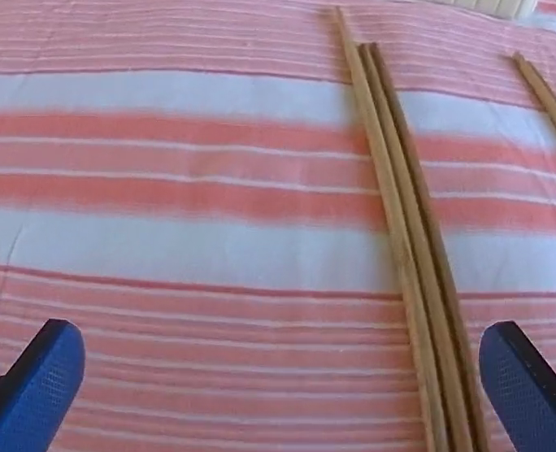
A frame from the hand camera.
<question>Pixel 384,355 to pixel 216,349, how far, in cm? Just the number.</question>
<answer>5.6</answer>
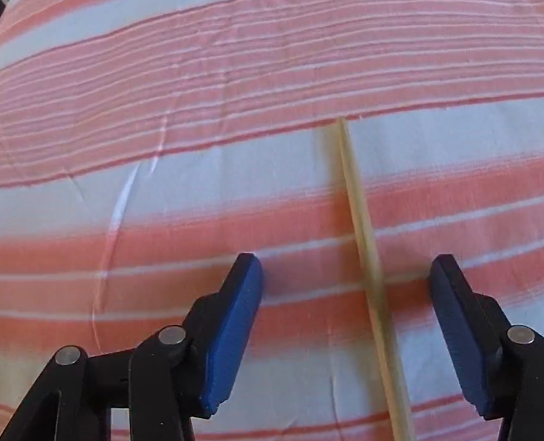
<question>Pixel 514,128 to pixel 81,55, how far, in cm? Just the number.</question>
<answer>21.6</answer>
